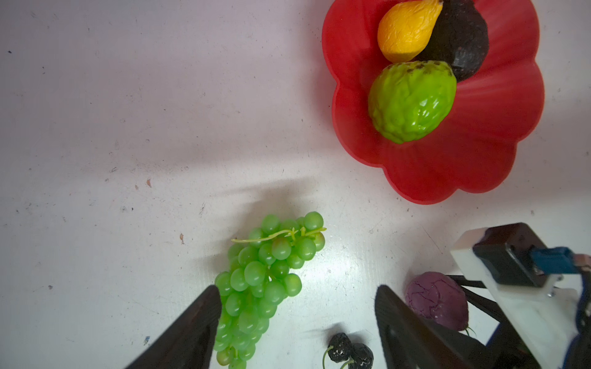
Ranking the objects by how close they appear to the image's bottom edge, closest first, does the yellow fruit seen at [406, 31] rank above the bumpy green fruit seen at [412, 102]?
No
To centre the bumpy green fruit seen at [412, 102], which direction would be productive to pan, left or right?
Right
